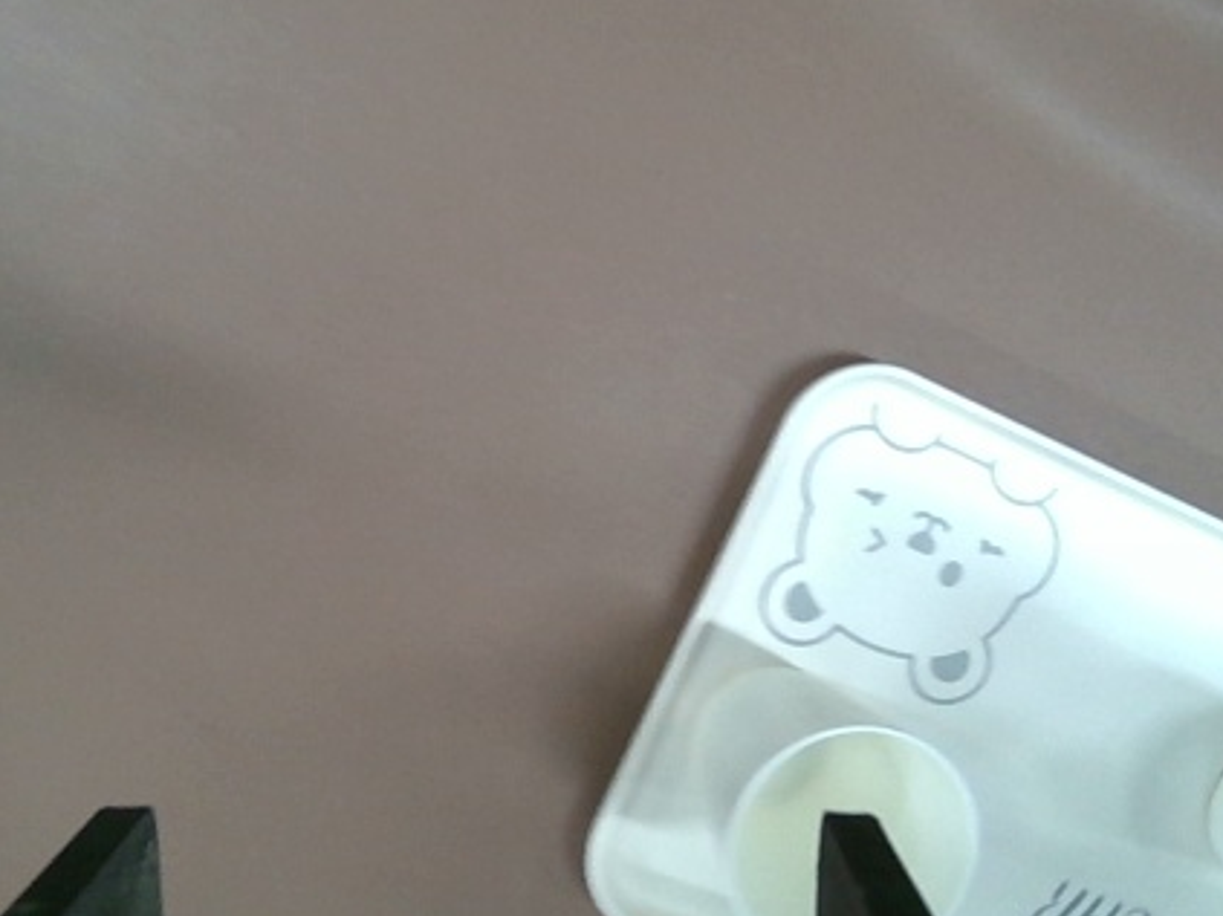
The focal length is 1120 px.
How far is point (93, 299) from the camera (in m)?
0.354
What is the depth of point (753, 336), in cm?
38.3
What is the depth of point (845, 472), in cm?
39.1
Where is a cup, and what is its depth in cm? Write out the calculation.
Location: (790, 752)
Opposite edges: (718, 834), (964, 780)
Size in the image = √((964 - 718)² + (834 - 780)²) = 252 px
True size ≈ 7.1 cm
Depth = focal length · true size / size in the image = 1120 · 7.1 / 252 = 31.6 cm
